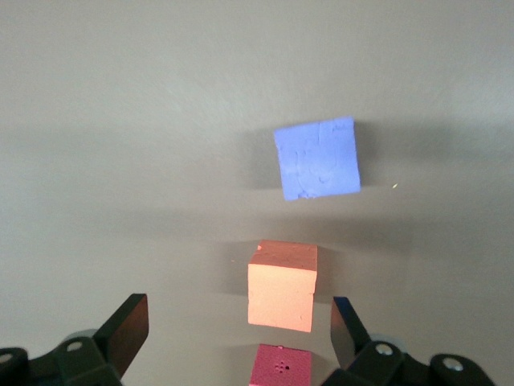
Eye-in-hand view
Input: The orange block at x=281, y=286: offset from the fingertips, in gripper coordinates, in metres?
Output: right: 0.029, down: 0.026 and forward: 0.106
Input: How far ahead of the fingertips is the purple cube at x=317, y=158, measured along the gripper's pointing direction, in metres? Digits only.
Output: 0.090
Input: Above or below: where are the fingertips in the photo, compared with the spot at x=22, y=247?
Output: below
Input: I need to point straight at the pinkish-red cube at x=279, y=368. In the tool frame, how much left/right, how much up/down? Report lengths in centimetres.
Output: right: 3.2 and down: 13.3
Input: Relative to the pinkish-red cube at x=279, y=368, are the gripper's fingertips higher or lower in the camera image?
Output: higher
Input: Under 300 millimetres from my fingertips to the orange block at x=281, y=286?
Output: yes
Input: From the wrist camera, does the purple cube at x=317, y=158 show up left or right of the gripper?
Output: right
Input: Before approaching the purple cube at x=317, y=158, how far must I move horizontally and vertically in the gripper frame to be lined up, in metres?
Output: right: 0.056 and up: 0.084
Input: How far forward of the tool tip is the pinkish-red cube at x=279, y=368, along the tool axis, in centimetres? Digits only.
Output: 15.2
